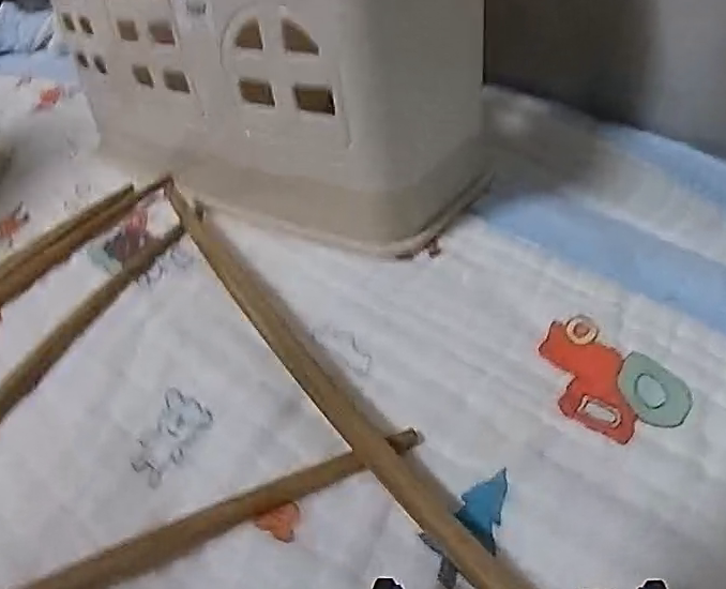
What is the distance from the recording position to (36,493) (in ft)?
0.535

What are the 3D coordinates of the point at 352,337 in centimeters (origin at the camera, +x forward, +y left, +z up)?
(18.6, 0.3, -1.2)

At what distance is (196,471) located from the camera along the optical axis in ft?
0.527

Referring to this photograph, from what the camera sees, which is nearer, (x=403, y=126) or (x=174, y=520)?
(x=174, y=520)

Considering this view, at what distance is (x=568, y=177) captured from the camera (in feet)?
0.749

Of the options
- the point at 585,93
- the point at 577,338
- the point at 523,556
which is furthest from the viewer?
the point at 585,93

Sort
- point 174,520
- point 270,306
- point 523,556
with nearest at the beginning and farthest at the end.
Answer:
1. point 523,556
2. point 174,520
3. point 270,306

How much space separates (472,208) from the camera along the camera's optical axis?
22.3cm

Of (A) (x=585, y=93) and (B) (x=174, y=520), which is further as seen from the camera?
(A) (x=585, y=93)

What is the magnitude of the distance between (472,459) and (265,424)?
2.16 inches

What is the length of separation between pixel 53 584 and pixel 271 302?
103mm

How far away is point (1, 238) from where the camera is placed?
0.878ft

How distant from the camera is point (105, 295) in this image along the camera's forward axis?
21.5cm

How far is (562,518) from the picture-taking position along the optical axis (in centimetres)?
13.5

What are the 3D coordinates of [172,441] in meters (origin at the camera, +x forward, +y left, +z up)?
(0.168, 0.052, -0.037)

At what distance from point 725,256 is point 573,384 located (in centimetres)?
7.8

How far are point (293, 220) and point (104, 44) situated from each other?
0.361 ft

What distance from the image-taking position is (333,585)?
13.3 cm

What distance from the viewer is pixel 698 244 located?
19.8 cm

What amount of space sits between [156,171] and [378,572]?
19.2 centimetres

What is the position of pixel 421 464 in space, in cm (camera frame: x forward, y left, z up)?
(15.2, -1.3, -4.0)

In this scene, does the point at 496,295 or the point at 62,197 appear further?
the point at 62,197

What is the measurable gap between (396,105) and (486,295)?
0.201 ft
